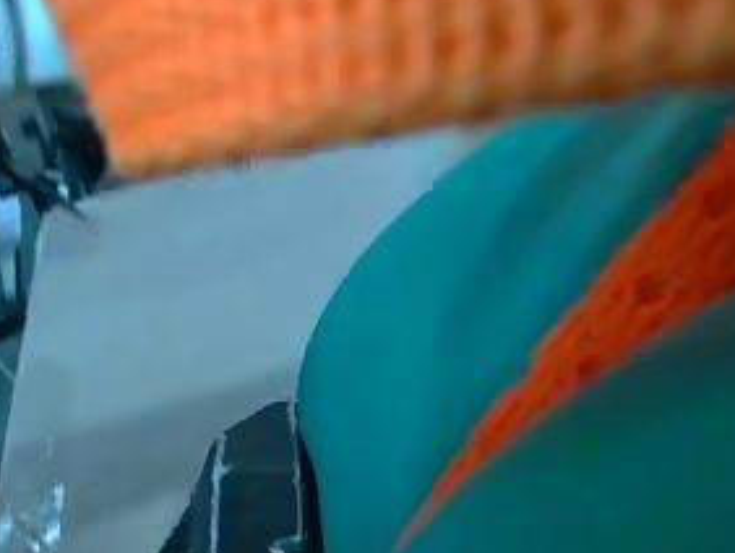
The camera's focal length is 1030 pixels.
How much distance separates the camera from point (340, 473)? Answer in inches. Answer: 3.1
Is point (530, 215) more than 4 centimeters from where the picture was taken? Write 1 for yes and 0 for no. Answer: 1
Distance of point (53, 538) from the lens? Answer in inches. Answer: 15.6
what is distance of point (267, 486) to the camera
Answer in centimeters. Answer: 7.4
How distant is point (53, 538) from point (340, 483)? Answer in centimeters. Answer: 35.4
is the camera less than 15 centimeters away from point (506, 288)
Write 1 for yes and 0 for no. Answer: 1
